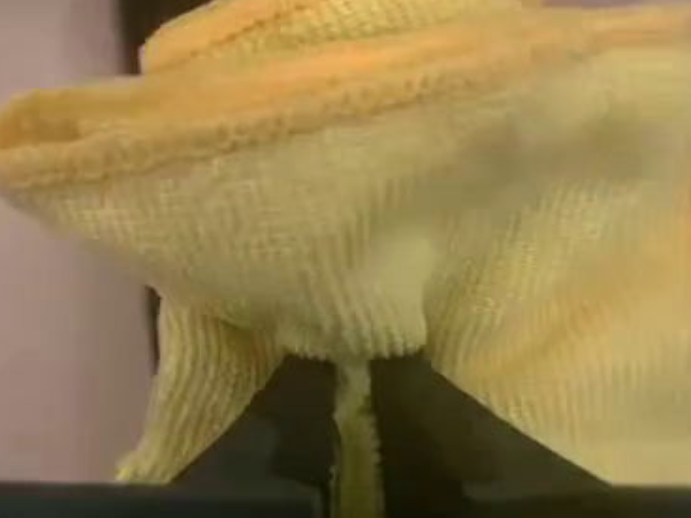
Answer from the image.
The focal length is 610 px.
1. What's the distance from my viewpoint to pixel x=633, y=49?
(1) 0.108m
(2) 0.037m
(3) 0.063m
(1)
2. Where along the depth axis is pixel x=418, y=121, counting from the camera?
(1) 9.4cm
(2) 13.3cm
(1)
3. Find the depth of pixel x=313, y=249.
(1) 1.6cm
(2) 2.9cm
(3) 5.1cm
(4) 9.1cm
(4)
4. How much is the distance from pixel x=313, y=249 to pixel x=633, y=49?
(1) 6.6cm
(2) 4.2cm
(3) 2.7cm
(1)
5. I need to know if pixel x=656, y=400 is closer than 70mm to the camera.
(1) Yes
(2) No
(2)
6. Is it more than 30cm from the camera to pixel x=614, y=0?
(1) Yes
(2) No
(2)
